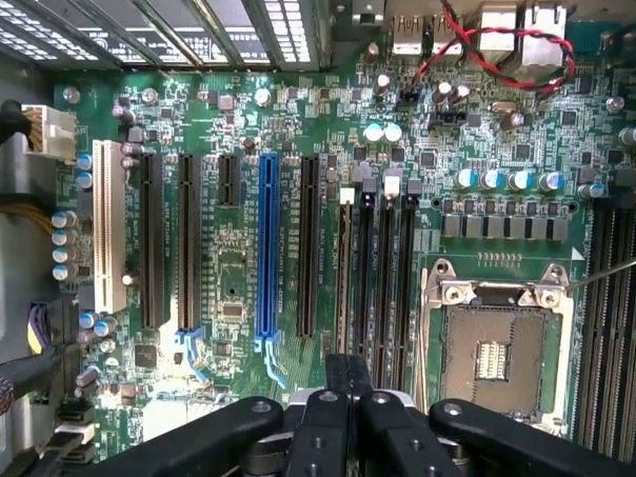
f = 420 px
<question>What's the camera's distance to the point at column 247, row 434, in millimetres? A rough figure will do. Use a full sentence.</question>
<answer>The depth of the point at column 247, row 434 is 93 mm.</answer>
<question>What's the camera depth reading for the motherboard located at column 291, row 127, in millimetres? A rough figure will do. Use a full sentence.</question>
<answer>The camera is separated from the motherboard located at column 291, row 127 by 207 mm.</answer>
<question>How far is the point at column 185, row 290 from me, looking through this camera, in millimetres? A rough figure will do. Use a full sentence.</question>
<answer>The camera sees the point at column 185, row 290 at a depth of 210 mm.</answer>
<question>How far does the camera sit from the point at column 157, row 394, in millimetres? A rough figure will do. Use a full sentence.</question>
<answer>Measured from the camera, the point at column 157, row 394 is 220 mm away.</answer>
